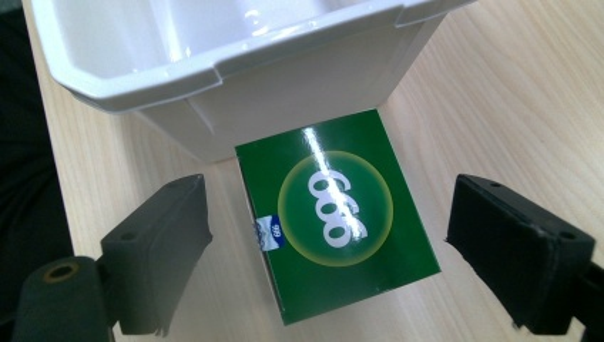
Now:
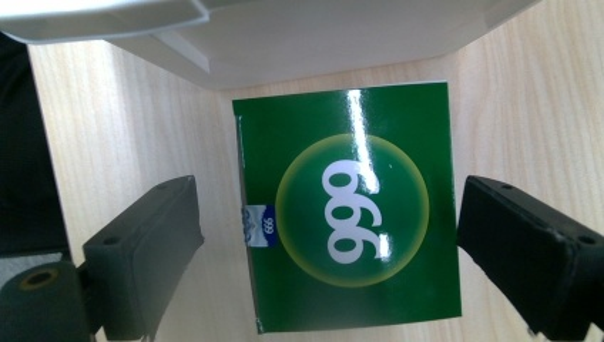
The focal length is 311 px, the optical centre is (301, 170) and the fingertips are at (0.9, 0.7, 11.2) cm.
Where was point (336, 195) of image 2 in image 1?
[322, 197]
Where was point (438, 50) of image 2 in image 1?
[372, 100]
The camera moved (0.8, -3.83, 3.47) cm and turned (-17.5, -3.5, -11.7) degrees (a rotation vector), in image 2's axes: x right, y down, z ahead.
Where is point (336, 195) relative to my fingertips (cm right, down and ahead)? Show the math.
Same point in image 1: (322, 197)
Lens distortion: small
Without the rotation = (322, 197) rotated by (17.5, 3.5, 11.7) degrees = (346, 107)
Disparity in y = 107 - 195 = -88 px
Pixels from centre = 107 - 170 = -63 px
Depth = (focal length × move down - pixels from centre × move ahead) / disparity = (311 × (-3.83) - (-63) × 3.47) / (-88) = (-1191.13 - (-218.61)) / (-88) = -972.52 / (-88) = 11.1 cm
Right of the camera = (x - centre x) × depth / focal length = (336 - 301) × 11.1 / 311 = 1.2 cm
Down from the camera = (y - centre y) × depth / focal length = (195 - 170) × 11.1 / 311 = 0.9 cm
Offset = (right, down, depth) - fingertips = (1.2, 0.9, 11.1) - (0.9, 0.7, 11.2) = (0.3, 0.2, -0.1) cm
Would the fingertips close on that exact spot? yes
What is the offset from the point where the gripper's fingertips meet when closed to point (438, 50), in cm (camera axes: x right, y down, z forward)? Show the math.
Same point in image 1: (372, 100)
Lens distortion: small
Without the rotation = (372, 100) rotated by (17.5, 3.5, 11.7) degrees = (427, 9)
Disparity in y = 9 - 50 = -41 px
Pixels from centre = 9 - 170 = -161 px
Depth = (focal length × move down - pixels from centre × move ahead) / disparity = (311 × (-3.83) - (-161) × 3.47) / (-41) = (-1191.13 - (-558.67)) / (-41) = -632.46 / (-41) = 15.4 cm
Right of the camera = (x - centre x) × depth / focal length = (438 - 301) × 15.4 / 311 = 6.8 cm
Down from the camera = (y - centre y) × depth / focal length = (50 - 170) × 15.4 / 311 = -5.9 cm
Offset = (right, down, depth) - fingertips = (6.8, -5.9, 15.4) - (0.9, 0.7, 11.2) = (5.9, -6.6, 4.2) cm
Would the fingertips close on that exact spot? no
